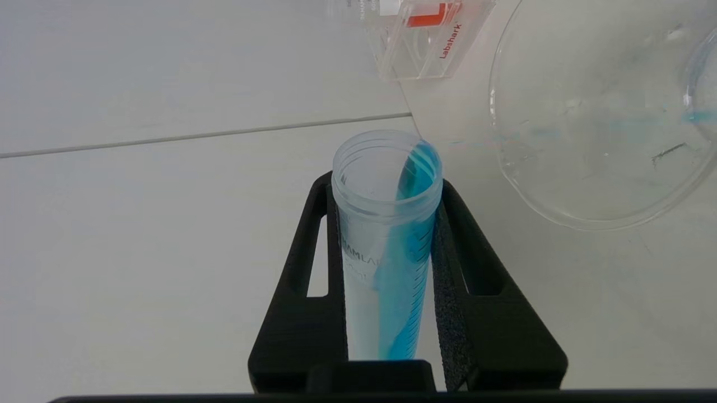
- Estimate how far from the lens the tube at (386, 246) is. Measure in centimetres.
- That's 11.1 centimetres.
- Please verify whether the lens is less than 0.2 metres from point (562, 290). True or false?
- False
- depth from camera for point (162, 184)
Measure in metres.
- The depth is 0.362 metres.
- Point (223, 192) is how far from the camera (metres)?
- About 0.369 metres.
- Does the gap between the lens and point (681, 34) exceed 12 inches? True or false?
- False
